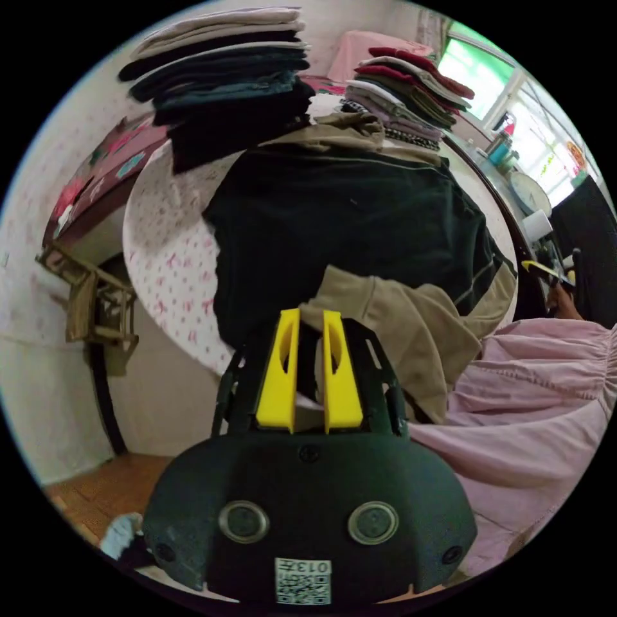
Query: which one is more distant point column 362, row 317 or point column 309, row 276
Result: point column 309, row 276
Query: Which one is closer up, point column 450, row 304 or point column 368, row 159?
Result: point column 450, row 304
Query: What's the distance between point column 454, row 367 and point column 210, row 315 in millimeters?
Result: about 389 mm
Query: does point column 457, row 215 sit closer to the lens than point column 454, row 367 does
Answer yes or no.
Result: no
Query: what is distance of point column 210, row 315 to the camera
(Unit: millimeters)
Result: about 250 mm
